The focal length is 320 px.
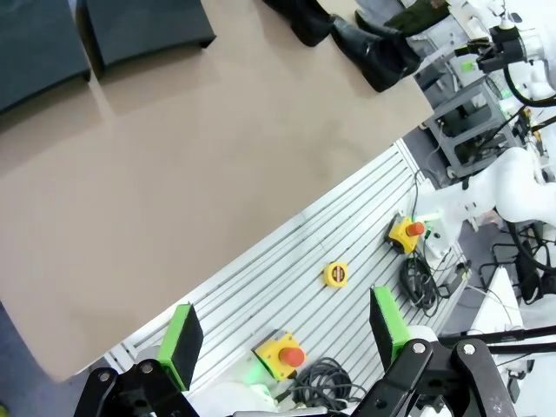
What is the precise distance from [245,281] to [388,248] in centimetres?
44.6

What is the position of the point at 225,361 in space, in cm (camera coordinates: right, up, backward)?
(-10.8, -29.5, -57.6)

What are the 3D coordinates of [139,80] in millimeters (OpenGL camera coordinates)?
(-246, 234, -483)

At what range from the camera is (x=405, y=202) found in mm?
942

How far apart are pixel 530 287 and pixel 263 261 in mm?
2862

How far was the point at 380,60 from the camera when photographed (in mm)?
757

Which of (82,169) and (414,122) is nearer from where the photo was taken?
(82,169)

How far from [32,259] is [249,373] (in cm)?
45.4

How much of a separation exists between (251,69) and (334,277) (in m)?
0.504

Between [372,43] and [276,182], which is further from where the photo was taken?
[372,43]

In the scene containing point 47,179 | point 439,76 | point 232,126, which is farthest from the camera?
point 439,76

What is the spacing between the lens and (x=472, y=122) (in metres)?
2.415

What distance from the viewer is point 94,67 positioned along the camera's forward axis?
0.442 m

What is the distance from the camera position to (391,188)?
36.57 inches

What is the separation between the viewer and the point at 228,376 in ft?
1.851

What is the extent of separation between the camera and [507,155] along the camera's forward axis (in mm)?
666

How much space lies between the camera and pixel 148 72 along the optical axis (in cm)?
49.4

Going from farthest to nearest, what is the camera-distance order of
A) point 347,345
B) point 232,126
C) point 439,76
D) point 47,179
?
point 439,76, point 347,345, point 232,126, point 47,179

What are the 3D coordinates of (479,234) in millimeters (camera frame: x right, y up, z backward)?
(1932, -205, -2613)

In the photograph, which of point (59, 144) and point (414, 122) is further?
point (414, 122)

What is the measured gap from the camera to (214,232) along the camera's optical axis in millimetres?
490

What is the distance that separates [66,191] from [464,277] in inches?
46.64

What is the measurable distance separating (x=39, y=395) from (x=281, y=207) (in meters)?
1.255
